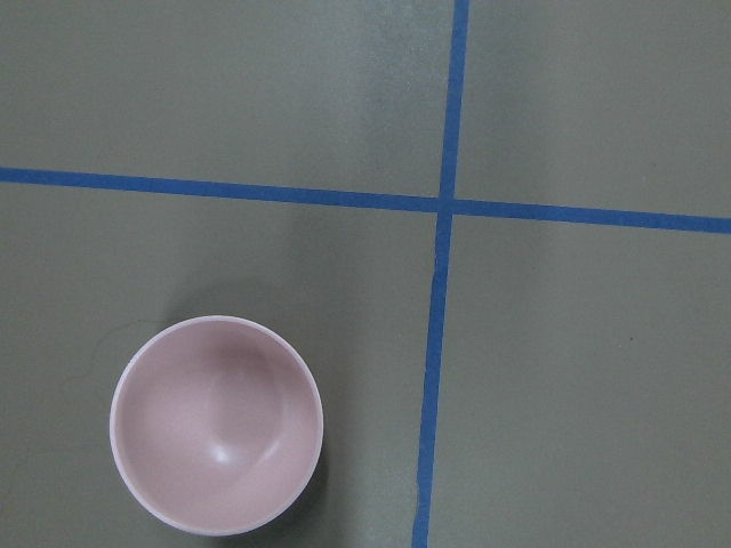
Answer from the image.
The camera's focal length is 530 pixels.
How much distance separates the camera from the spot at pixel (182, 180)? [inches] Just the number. 14.2
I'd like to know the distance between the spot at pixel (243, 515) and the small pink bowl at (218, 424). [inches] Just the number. 2.6
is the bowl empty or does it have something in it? The bowl is empty.
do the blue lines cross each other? Yes, the two blue lines cross.
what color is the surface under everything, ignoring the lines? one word Gray
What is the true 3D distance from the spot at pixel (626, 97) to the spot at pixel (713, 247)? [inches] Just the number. 4.5
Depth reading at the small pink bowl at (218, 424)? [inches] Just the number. 13.6
